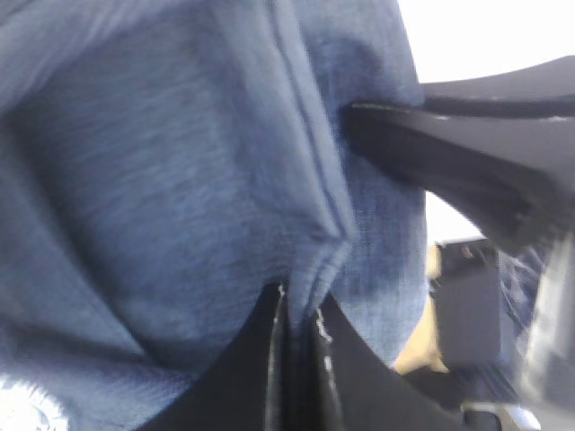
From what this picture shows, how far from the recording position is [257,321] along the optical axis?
95 millimetres

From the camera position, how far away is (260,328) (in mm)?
91

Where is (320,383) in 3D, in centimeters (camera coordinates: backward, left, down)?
(-7.6, -0.6, 3.1)

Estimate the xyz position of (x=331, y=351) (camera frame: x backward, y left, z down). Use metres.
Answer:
(-0.083, -0.008, 0.028)

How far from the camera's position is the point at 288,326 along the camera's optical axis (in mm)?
98

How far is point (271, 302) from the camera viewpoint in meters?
0.104

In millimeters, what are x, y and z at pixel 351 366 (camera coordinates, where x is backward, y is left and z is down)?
(-78, -11, 29)

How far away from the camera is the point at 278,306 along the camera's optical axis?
3.96 inches

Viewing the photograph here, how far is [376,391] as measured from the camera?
0.070 meters

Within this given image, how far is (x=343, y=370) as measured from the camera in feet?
0.250

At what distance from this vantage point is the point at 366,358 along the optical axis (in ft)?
0.266

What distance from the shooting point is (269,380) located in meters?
0.075
